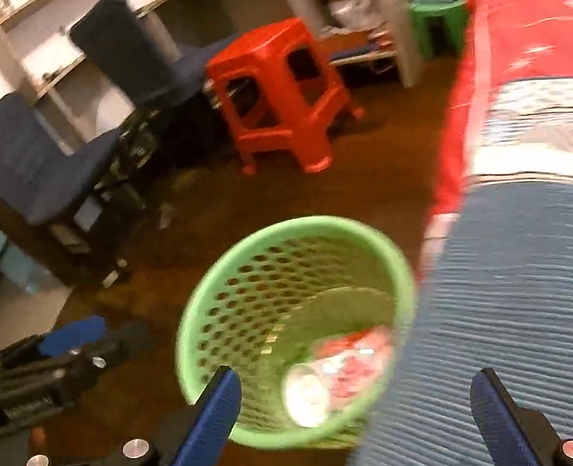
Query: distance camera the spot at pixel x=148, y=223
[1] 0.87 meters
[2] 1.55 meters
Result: [2]
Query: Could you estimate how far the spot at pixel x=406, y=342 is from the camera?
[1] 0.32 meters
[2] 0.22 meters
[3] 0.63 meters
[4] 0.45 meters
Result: [2]
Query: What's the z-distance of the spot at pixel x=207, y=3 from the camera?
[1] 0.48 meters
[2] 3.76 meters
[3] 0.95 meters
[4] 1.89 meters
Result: [4]
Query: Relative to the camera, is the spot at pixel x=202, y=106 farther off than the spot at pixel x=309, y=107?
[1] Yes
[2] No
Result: [1]
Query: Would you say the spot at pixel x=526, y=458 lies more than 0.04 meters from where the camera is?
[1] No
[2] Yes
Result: [2]
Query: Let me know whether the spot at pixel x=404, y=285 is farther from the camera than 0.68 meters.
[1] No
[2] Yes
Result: [1]
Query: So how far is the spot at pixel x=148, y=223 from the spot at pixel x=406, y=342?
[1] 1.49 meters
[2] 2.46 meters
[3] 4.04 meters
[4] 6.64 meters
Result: [1]
